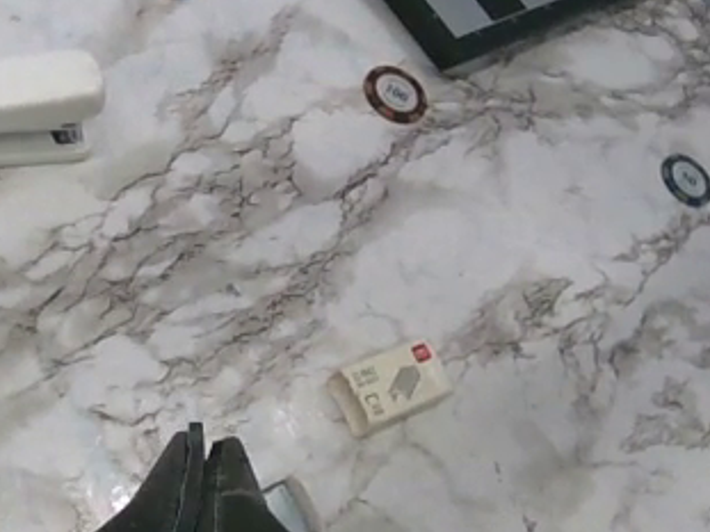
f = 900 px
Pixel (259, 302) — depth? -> 43.0cm
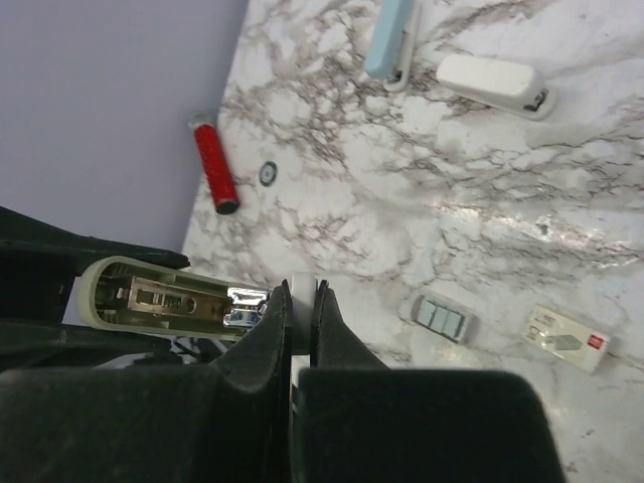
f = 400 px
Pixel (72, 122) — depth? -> 62.6cm
